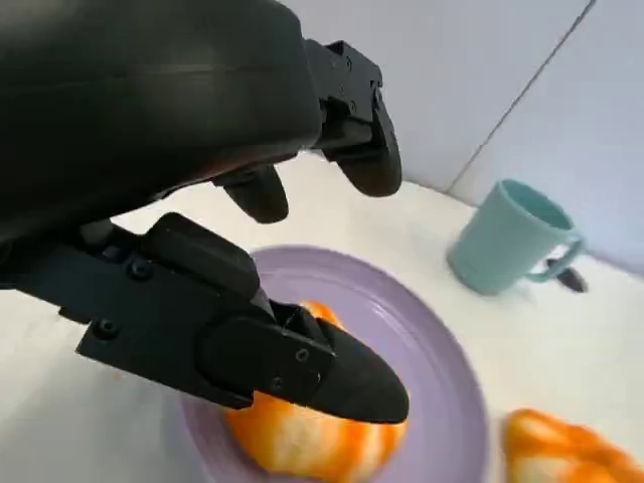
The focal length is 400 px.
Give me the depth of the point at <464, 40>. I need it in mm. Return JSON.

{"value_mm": 389}

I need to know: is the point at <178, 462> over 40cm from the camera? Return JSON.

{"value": false}

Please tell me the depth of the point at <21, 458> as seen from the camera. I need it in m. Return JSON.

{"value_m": 0.167}

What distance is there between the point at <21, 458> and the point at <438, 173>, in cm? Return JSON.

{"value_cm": 46.9}

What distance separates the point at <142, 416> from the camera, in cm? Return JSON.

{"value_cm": 19.8}

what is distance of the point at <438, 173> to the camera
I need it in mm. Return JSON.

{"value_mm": 504}

